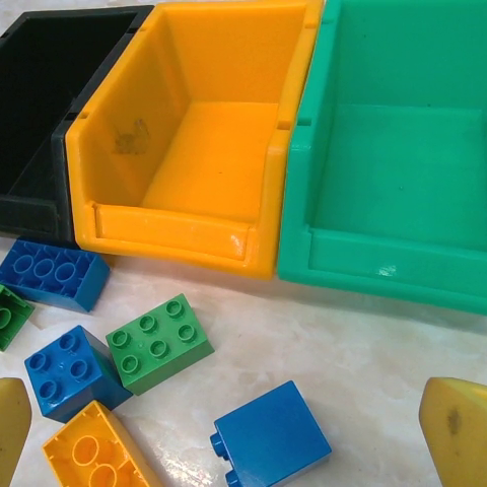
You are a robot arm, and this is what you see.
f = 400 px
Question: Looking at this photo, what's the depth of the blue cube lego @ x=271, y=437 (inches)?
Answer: roughly 6.4 inches

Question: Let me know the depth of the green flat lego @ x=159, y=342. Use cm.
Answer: roughly 20.5 centimeters

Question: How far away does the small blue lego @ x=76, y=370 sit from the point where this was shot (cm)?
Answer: roughly 18.6 centimeters

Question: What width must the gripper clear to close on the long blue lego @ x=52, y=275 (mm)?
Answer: roughly 36 millimeters

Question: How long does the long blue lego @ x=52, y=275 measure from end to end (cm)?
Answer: roughly 6.8 centimeters

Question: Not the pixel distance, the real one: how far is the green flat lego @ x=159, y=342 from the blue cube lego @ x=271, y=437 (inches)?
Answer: roughly 2.9 inches

